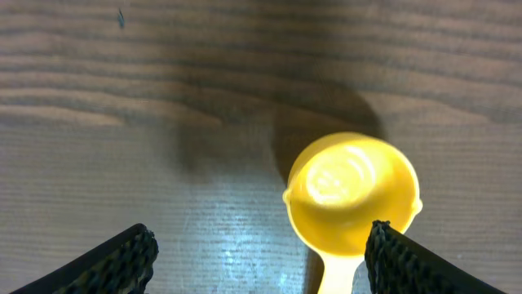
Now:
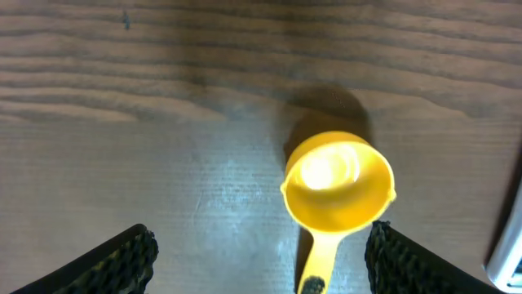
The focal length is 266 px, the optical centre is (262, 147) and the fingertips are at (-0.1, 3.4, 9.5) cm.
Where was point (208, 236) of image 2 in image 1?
[196, 266]
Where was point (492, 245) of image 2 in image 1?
out of view
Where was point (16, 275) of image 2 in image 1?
out of view
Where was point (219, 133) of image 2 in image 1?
[213, 139]
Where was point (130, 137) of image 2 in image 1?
[114, 144]
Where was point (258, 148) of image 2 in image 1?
[256, 157]
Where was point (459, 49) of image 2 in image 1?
[473, 49]
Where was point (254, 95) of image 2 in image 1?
[253, 98]
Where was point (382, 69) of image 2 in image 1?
[392, 70]
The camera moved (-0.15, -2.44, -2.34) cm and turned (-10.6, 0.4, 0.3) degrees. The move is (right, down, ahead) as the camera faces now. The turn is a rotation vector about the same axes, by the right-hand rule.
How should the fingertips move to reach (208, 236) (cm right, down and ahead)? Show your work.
Match in image 1: (196, 266)
Lens distortion: small
Corrected for the turn = (196, 266) rotated by (10.6, -0.4, -0.3) degrees = (199, 211)
Disparity in y = 211 - 236 = -25 px
Pixels from centre = 211 - 147 = 64 px
Depth = (focal length * move down - pixels from centre * move ahead) / disparity = (266 * (-2.44) - 64 * (-2.34)) / (-25) = (-649.04 - (-149.76)) / (-25) = -499.28 / (-25) = 20.0 cm
Right of the camera = (x - centre x) * depth / focal length = (208 - 262) * 20.0 / 266 = -4.1 cm
Down from the camera = (y - centre y) * depth / focal length = (236 - 147) * 20.0 / 266 = 6.7 cm
Offset = (right, down, depth) - fingertips = (-4.1, 6.7, 20.0) - (-0.1, 3.4, 9.5) = (-4.0, 3.3, 10.5) cm
Is that point where the fingertips would close? no
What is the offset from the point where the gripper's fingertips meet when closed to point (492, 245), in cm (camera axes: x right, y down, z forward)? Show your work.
Match in image 1: out of view, so can't triangulate
Depth by eye ~ 20.4 cm
Right of the camera ~ 17.8 cm
Down from the camera ~ 7.6 cm
Offset = (right, down, depth) - fingertips = (17.8, 7.6, 20.4) - (-0.1, 3.4, 9.5) = (17.9, 4.2, 10.9) cm
Is that point where the fingertips would close? no
